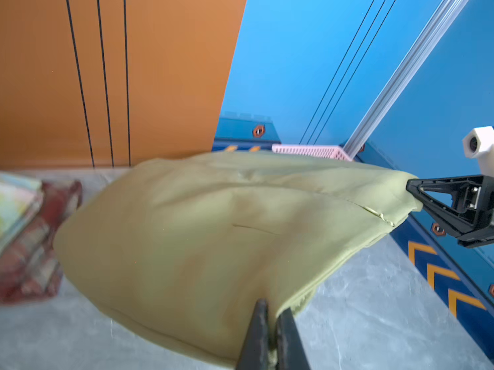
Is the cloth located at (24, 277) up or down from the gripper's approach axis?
down
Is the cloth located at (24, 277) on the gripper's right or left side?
left
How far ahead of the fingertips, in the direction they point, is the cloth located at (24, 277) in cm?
16.6
